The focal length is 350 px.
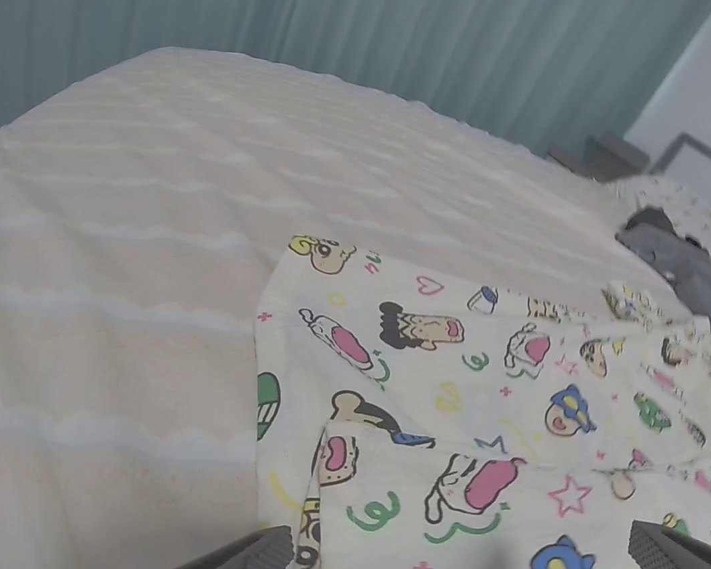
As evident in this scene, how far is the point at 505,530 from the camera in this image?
0.381 feet

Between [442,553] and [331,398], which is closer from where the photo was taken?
[442,553]

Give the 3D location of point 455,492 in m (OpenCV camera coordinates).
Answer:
(0.041, 0.091, 0.131)

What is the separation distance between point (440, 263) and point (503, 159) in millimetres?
660

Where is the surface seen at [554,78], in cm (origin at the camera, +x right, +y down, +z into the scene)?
(79.6, -96.1, 129.7)

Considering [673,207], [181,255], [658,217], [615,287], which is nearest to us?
[181,255]

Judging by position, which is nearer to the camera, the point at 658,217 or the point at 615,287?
the point at 615,287

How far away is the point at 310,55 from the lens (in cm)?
115.3

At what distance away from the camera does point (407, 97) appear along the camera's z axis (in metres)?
1.303

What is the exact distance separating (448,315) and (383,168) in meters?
0.290

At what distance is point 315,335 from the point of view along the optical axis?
7.70 inches

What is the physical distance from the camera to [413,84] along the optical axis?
50.20 inches

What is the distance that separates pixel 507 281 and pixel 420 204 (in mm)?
145

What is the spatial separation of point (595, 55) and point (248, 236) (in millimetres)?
1775

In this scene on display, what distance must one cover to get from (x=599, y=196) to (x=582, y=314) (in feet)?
3.166

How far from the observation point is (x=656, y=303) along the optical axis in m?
0.444

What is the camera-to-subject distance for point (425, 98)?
1317 mm

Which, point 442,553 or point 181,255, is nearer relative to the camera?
point 442,553

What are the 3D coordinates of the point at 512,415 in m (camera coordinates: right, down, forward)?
(0.095, 0.080, 0.190)

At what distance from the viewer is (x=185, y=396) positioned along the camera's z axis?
16.3cm

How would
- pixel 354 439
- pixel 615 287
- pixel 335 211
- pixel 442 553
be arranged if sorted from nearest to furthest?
pixel 442 553 → pixel 354 439 → pixel 335 211 → pixel 615 287

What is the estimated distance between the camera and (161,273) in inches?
8.85

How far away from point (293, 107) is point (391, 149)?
0.194 m
